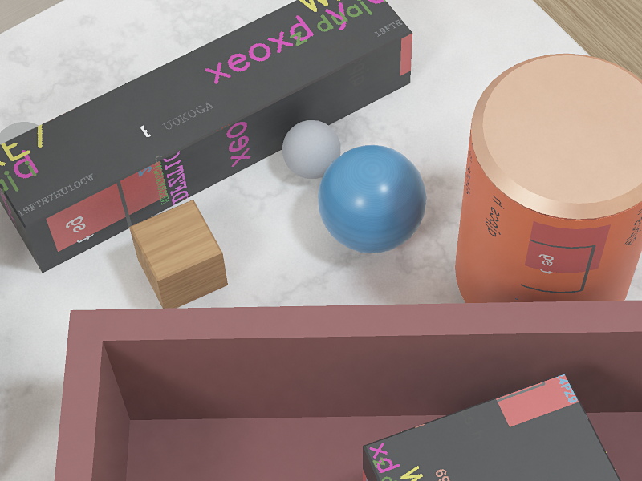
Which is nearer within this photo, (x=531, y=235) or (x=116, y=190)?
(x=531, y=235)

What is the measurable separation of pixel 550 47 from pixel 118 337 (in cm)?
27.3

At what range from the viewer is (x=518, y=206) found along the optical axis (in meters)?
0.510

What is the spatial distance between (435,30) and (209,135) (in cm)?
13.9

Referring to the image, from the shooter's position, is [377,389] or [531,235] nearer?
[531,235]

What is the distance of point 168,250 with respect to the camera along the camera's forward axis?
590 millimetres

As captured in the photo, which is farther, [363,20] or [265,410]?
[363,20]

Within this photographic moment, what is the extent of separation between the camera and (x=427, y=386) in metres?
0.555

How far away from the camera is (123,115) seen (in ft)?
2.017

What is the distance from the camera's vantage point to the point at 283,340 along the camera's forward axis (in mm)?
519

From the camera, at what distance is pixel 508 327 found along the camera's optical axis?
517mm

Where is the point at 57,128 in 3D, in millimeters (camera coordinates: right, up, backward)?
(-113, 48, -612)

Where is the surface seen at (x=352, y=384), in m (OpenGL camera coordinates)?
(0.012, -0.056, -0.552)

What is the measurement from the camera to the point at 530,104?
525mm

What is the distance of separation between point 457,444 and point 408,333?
0.044m

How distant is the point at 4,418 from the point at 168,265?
0.092m

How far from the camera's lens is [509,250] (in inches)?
21.14
